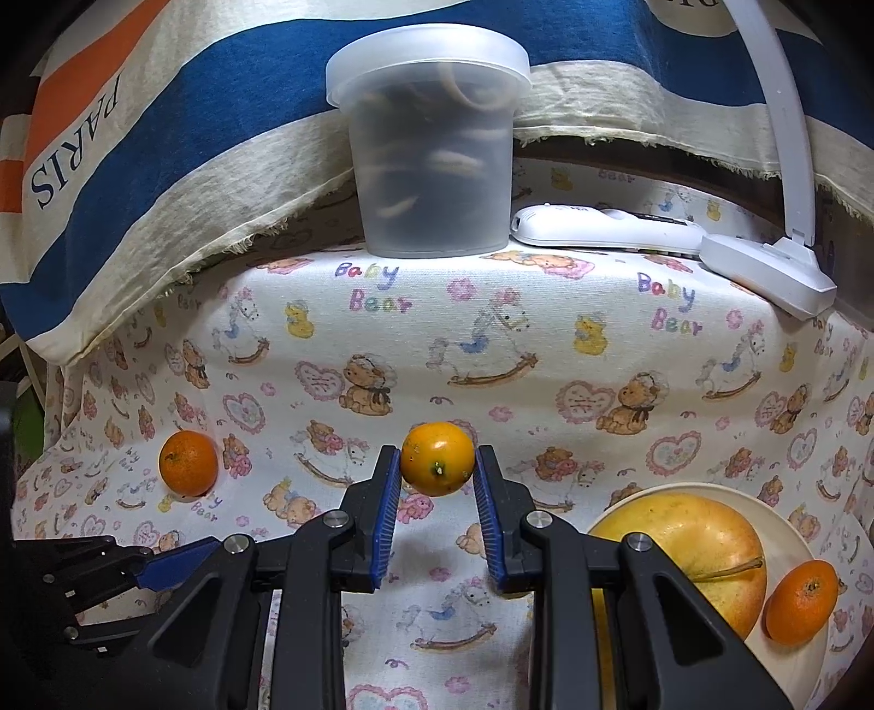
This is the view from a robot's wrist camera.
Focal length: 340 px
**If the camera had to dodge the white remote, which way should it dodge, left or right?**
Left

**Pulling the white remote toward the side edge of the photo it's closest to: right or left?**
Right

